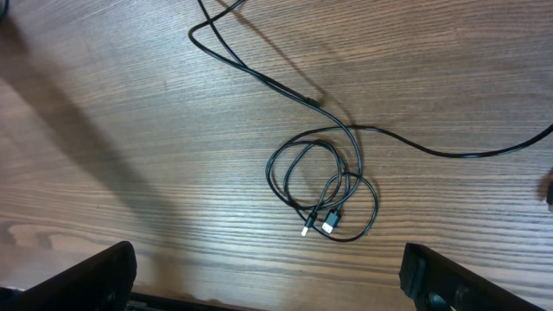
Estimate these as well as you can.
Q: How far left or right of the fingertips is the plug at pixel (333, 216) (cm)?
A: Right: 6.7 cm.
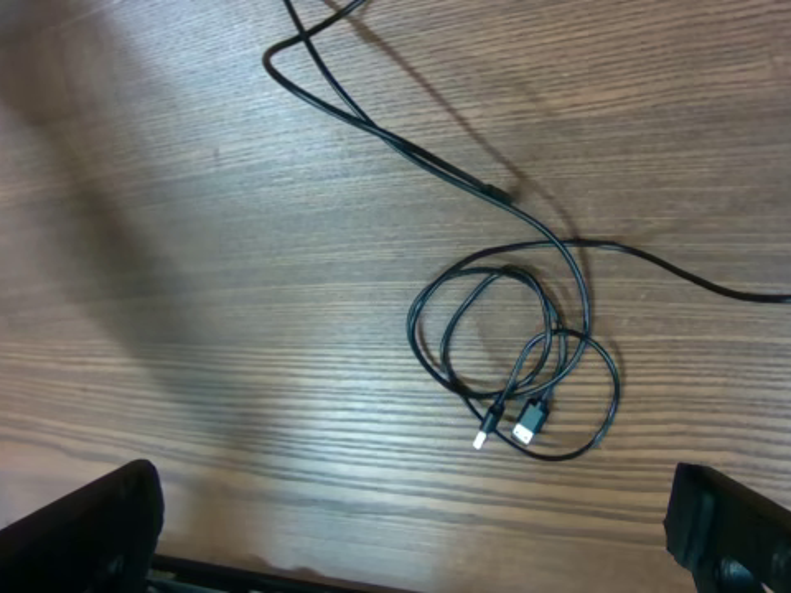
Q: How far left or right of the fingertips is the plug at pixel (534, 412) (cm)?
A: Right: 6.5 cm.
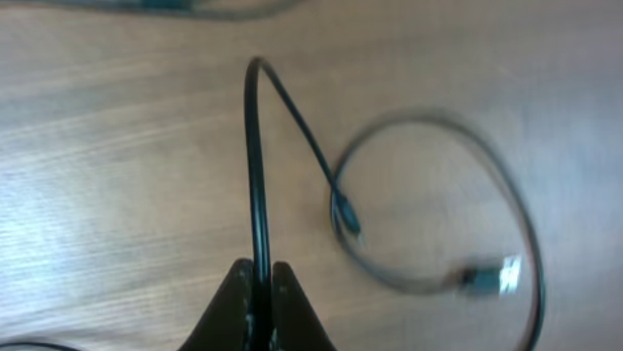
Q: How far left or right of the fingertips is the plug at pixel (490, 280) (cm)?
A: Right: 12.6 cm.
